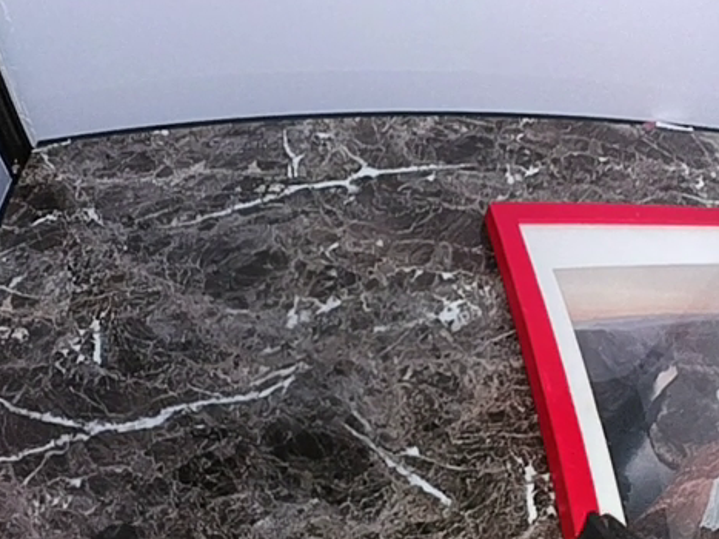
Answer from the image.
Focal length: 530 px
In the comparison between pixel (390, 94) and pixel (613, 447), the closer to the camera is pixel (613, 447).
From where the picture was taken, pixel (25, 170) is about 18.4 in away.
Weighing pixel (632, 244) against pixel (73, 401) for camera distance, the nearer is pixel (73, 401).
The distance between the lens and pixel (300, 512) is 11.5 in.
